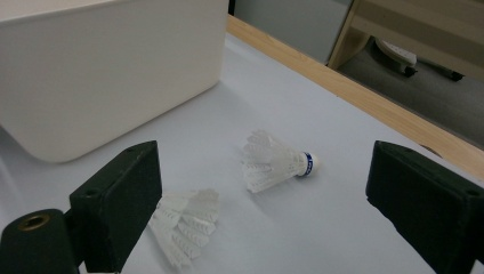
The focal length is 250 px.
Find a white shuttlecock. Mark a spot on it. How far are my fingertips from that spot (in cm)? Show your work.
Where the fingertips would meet: pixel (261, 151), depth ≈ 11.2 cm
White shuttlecock: pixel (185, 215), depth ≈ 23.2 cm
Ahead = object depth - fingertip depth = 23.2 - 11.2 = 12.0 cm
Right of the fingertips ≈ -6.1 cm
Down from the fingertips ≈ 6.7 cm
Distance = sqrt(ahead^2 + right^2 + down^2) = sqrt(12.0^2 + (-6.1)^2 + 6.7^2) = 15.0 cm
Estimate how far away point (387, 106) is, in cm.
41.5
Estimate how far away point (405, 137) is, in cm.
33.7
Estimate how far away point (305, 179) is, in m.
0.274
